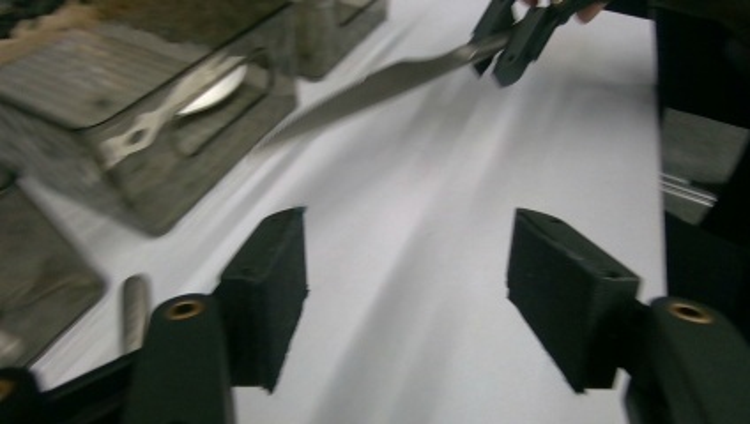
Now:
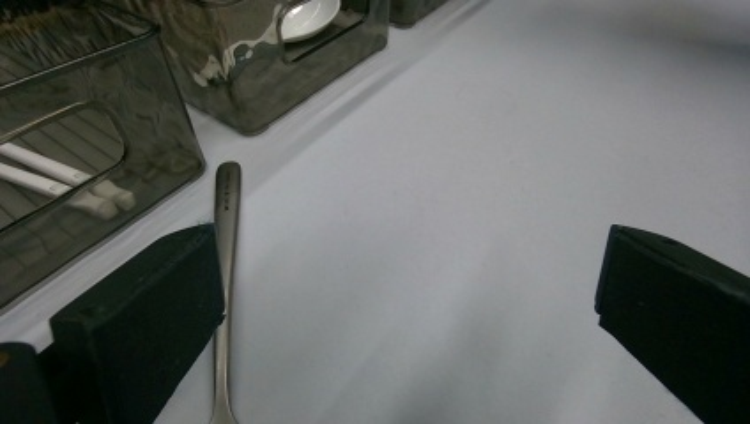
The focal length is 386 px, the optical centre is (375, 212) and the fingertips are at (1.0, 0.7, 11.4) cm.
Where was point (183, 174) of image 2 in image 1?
[78, 301]
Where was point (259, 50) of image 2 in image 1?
[149, 154]
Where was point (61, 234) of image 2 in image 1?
out of view
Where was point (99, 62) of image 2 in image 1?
out of view
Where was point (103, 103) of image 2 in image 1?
out of view
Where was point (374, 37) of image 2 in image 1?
[283, 100]
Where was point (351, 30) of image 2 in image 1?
[256, 103]
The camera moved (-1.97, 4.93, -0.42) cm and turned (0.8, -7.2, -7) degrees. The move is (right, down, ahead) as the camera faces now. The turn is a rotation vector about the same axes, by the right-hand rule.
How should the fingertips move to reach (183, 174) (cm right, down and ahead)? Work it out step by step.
Same point in image 1: (78, 301)
Lens distortion: small
Without the rotation = (78, 301) rotated by (-0.8, 7.2, 7) degrees = (140, 268)
Disparity in y = 268 - 174 = 94 px
Pixels from centre = 268 - 212 = 56 px
Depth = (focal length × move down - pixels from centre × move ahead) / disparity = (386 × 4.93 - 56 × (-0.42)) / 94 = (1902.98 - (-23.52)) / 94 = 1926.5 / 94 = 20.5 cm
Right of the camera = (x - centre x) × depth / focal length = (183 - 375) × 20.5 / 386 = -10.2 cm
Down from the camera = (y - centre y) × depth / focal length = (174 - 212) × 20.5 / 386 = -2.0 cm
Offset = (right, down, depth) - fingertips = (-10.2, -2.0, 20.5) - (1.0, 0.7, 11.4) = (-11.2, -2.7, 9.1) cm
Between the fingers? no
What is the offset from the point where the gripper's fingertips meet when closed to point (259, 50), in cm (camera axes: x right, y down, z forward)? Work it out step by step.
Same point in image 1: (149, 154)
Lens distortion: small
Without the rotation = (149, 154) rotated by (-0.8, 7.2, 7) degrees = (218, 140)
Disparity in y = 140 - 50 = 90 px
Pixels from centre = 140 - 212 = -72 px
Depth = (focal length × move down - pixels from centre × move ahead) / disparity = (386 × 4.93 - (-72) × (-0.42)) / 90 = (1902.98 - 30.24) / 90 = 1872.74 / 90 = 20.8 cm
Right of the camera = (x - centre x) × depth / focal length = (259 - 375) × 20.8 / 386 = -6.3 cm
Down from the camera = (y - centre y) × depth / focal length = (50 - 212) × 20.8 / 386 = -8.7 cm
Offset = (right, down, depth) - fingertips = (-6.3, -8.7, 20.8) - (1.0, 0.7, 11.4) = (-7.3, -9.4, 9.4) cm
Between the fingers? no
